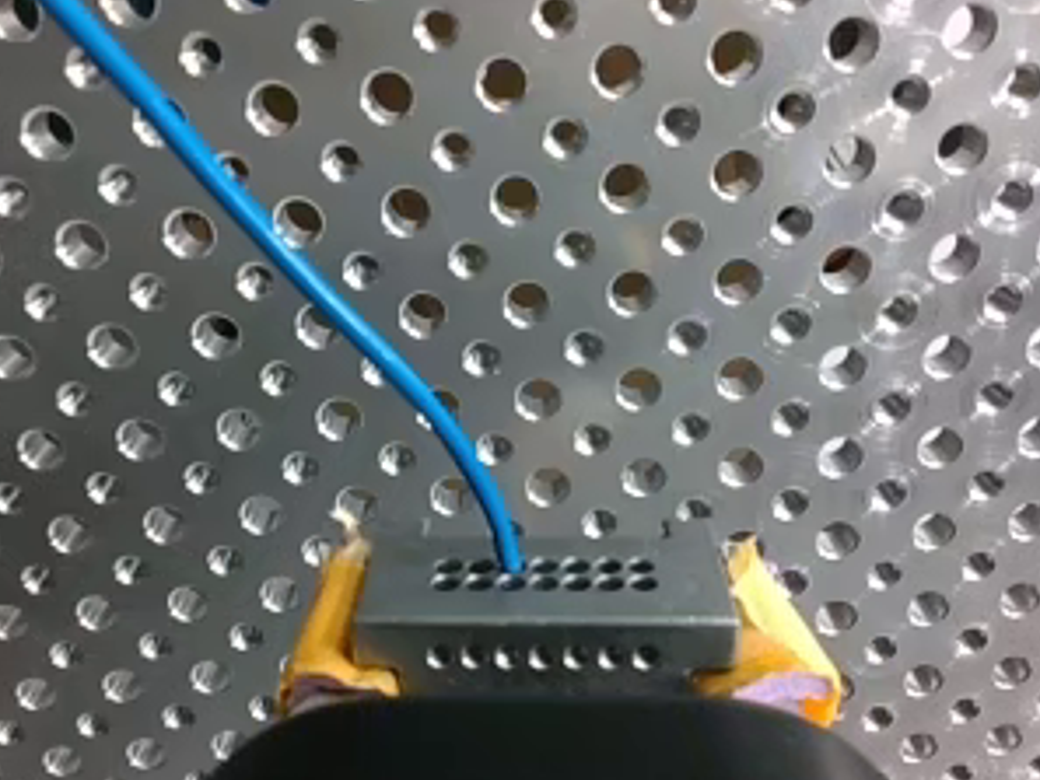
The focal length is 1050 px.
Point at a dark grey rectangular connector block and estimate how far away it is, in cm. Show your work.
Position in the image: (614, 620)
Endpoints: (358, 615), (737, 615)
Size in the image = 737 − 358 = 379 px
True size ≈ 4.0 cm
Depth = focal length × true size ÷ size in the image = 1050 × 4.0 ÷ 379 = 11.1 cm
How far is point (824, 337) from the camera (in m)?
0.205
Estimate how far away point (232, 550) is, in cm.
22.9
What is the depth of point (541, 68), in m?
0.183
